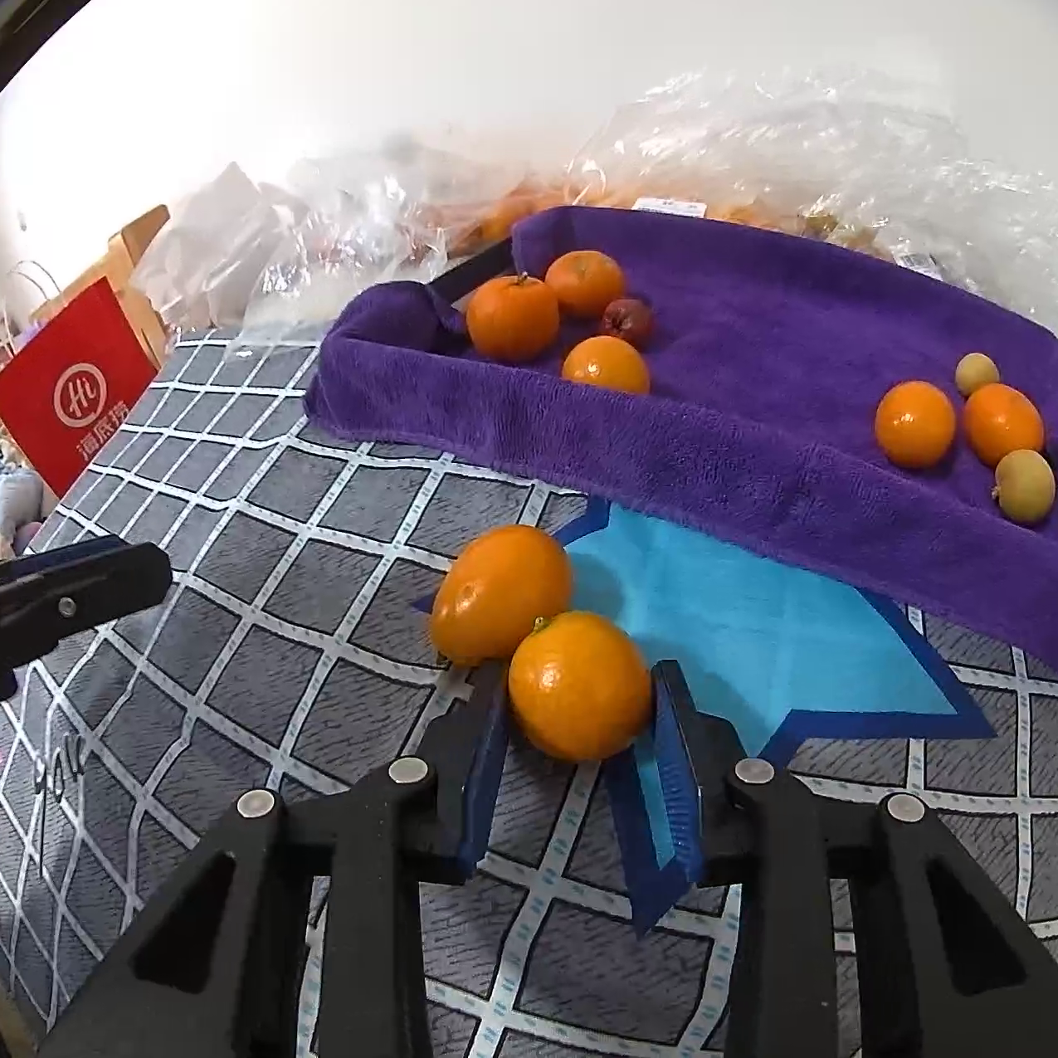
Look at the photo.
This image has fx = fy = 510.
Is it the purple towel or the orange seen at (577, 681) that's farther from the camera?
the purple towel
What width must the gripper clear to close on the orange seen at (577, 681)? Write numbers in words.
three centimetres
Let me know the depth of the small tan fruit seen at (974, 370). Write numbers in words.
eighteen centimetres
